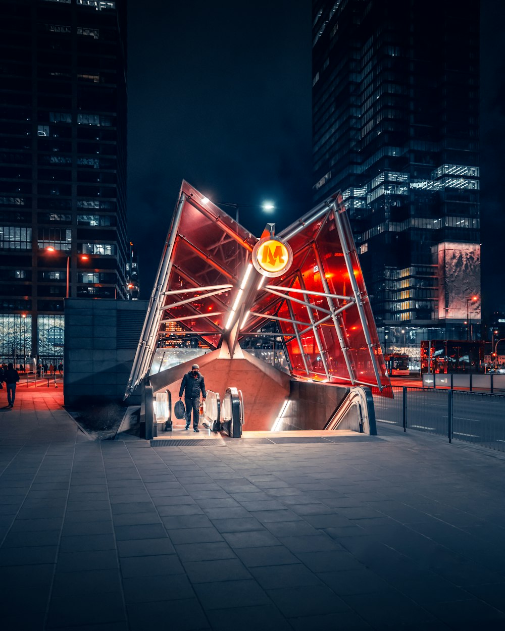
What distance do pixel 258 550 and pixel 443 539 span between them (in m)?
1.93

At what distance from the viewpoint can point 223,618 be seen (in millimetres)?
3615

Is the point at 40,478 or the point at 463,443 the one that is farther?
the point at 463,443

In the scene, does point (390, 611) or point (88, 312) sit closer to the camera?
point (390, 611)

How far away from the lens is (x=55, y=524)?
5.64 metres

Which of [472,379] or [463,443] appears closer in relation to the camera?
[463,443]

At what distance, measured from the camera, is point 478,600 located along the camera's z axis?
3.92 metres

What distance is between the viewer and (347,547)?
4996mm

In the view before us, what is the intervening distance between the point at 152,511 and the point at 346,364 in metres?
15.4

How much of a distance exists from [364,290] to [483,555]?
14.0 meters

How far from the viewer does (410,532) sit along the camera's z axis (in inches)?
214

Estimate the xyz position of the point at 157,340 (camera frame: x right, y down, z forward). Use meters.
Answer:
(-4.41, 1.18, 23.77)

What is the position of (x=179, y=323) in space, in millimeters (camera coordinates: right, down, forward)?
(-4112, 470, 28875)

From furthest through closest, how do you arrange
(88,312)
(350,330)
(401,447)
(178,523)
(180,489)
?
1. (88,312)
2. (350,330)
3. (401,447)
4. (180,489)
5. (178,523)

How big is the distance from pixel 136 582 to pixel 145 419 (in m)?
7.40

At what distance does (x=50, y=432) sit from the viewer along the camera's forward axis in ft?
42.9

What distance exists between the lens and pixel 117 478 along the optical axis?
780cm

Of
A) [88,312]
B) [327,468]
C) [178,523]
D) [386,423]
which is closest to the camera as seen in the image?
[178,523]

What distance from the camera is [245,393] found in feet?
68.8

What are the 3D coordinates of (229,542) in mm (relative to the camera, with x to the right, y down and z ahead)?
(-233, 2256, 5082)

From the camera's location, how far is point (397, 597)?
3.96 m

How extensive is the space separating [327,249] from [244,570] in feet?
53.9

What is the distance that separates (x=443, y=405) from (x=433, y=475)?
6398mm
